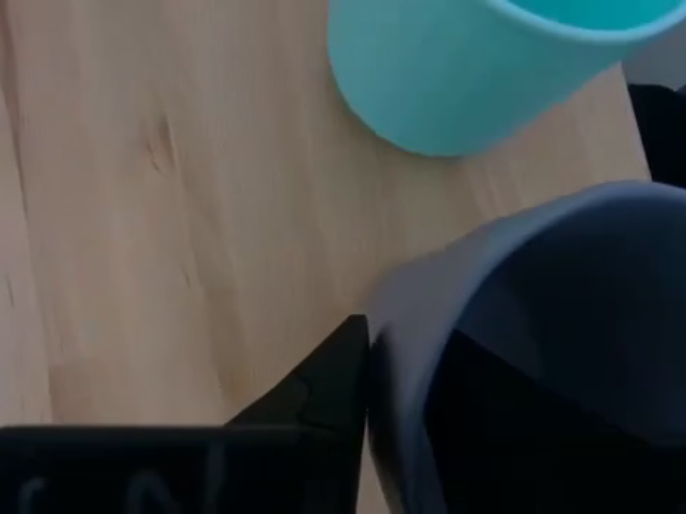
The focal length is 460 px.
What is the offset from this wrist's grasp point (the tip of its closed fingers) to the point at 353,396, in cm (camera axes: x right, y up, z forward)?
(-1.2, -0.1, -3.8)

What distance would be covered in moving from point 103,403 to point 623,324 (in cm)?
28.2

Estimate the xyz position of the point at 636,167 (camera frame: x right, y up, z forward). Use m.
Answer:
(0.135, 0.041, 0.208)

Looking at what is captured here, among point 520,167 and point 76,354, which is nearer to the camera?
point 520,167

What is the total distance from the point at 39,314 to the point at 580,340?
11.62 inches

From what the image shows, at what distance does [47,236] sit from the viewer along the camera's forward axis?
0.954 ft

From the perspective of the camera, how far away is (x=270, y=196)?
0.174m

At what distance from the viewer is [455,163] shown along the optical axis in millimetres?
192

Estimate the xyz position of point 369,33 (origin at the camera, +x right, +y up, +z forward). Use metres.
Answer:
(0.008, 0.066, 0.137)

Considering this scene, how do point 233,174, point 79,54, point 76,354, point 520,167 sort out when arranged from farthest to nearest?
point 79,54 → point 76,354 → point 520,167 → point 233,174

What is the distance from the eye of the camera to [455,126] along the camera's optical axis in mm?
152

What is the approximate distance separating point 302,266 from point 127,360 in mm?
177

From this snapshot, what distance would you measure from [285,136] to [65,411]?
0.224m

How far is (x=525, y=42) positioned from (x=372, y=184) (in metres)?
0.086

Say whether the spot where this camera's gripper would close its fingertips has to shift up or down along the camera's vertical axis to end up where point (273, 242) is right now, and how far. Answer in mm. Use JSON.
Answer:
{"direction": "up", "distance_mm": 26}

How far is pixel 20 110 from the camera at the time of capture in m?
0.298

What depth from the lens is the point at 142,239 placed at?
301mm

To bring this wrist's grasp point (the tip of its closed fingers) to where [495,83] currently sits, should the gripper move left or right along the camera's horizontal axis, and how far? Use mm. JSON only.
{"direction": "right", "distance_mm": 27}

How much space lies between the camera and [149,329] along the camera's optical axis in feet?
0.966

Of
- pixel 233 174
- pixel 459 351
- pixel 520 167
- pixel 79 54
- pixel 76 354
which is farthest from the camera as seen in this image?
pixel 79 54

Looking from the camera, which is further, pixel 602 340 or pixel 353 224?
pixel 353 224

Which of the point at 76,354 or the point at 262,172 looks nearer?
the point at 262,172

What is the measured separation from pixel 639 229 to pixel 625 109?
0.139m

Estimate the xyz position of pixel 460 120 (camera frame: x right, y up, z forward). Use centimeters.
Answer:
(3.8, 4.3, 14.7)

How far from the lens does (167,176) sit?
310 millimetres

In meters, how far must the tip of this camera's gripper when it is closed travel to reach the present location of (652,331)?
0.074

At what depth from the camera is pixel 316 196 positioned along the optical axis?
178 mm
